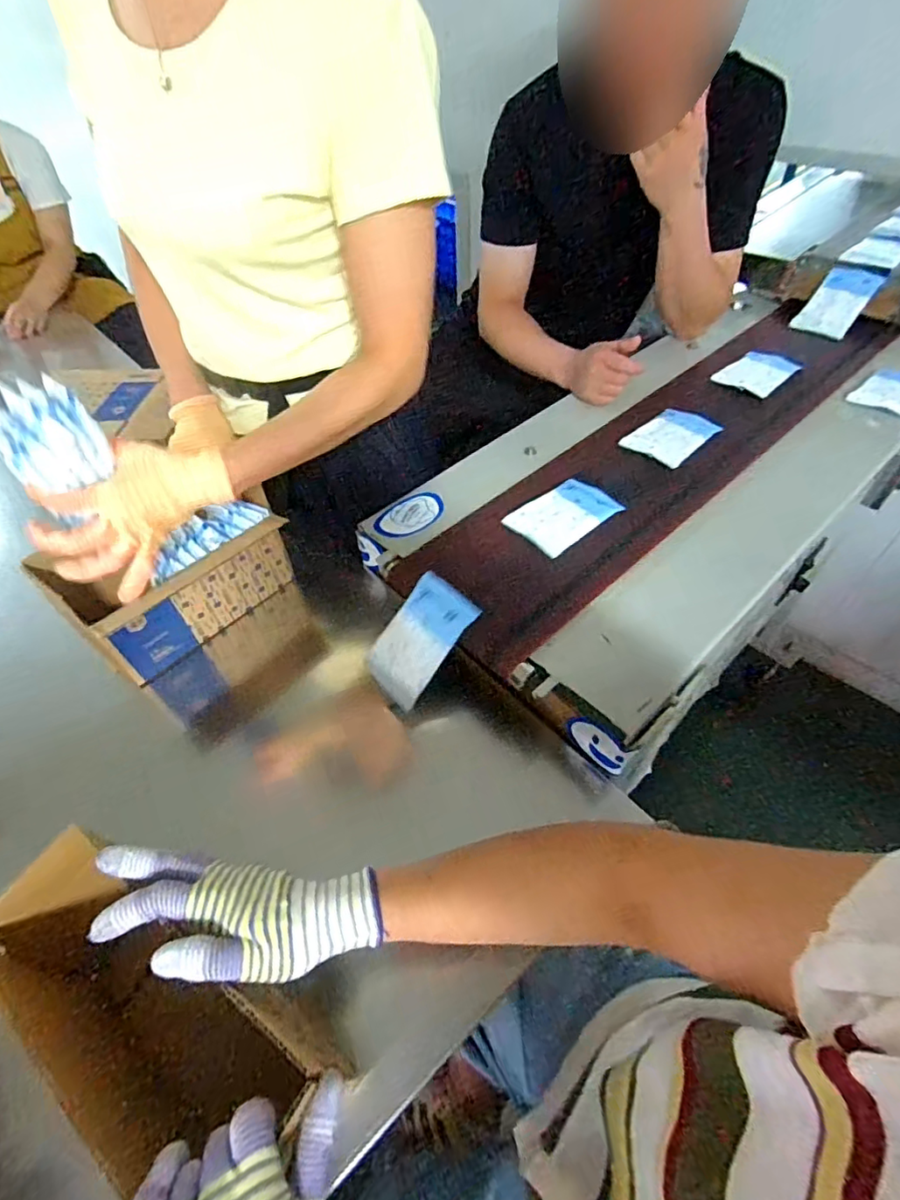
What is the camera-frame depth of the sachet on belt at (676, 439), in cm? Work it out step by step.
Edges: (618, 443), (722, 428)
True span parallel to the image plane ≈ 15.0 cm
Span in pixels = √((722 − 618)² + (443 − 428)²) = 105 px
Focal length ≈ 550 px
Depth = focal length × true span / span in pixels = 550 × 15.0 / 105 = 78.6 cm
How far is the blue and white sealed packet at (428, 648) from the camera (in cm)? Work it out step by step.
Edges: (456, 589), (382, 693)
True span parallel to the image plane ≈ 14.3 cm
Span in pixels = √((456 − 382)² + (693 − 589)²) = 128 px
Depth = focal length × true span / span in pixels = 550 × 14.3 / 128 = 61.4 cm
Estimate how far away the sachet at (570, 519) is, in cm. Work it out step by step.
Edges: (501, 523), (624, 507)
True span parallel to the image plane ≈ 15.6 cm
Span in pixels = √((624 − 501)² + (523 − 507)²) = 124 px
Depth = focal length × true span / span in pixels = 550 × 15.6 / 124 = 69.2 cm
